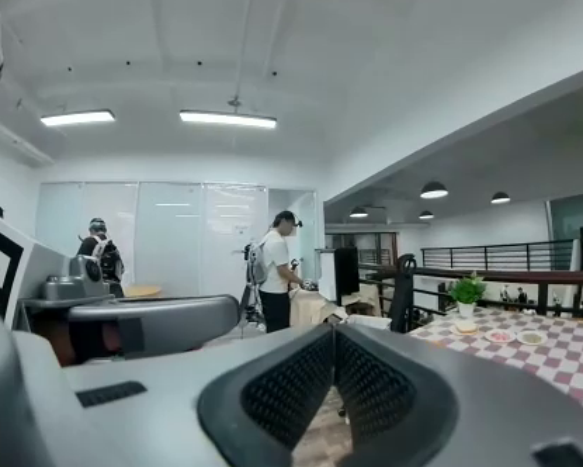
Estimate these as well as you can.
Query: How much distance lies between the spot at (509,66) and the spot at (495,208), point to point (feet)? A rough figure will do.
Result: 20 ft
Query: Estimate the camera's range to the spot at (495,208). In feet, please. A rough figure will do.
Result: 15 ft
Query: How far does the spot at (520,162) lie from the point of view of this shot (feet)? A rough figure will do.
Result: 11 ft
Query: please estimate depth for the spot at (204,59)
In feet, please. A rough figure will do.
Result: 8 ft
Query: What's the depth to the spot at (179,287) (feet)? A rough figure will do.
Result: 11 ft
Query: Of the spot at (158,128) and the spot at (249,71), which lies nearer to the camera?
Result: the spot at (249,71)
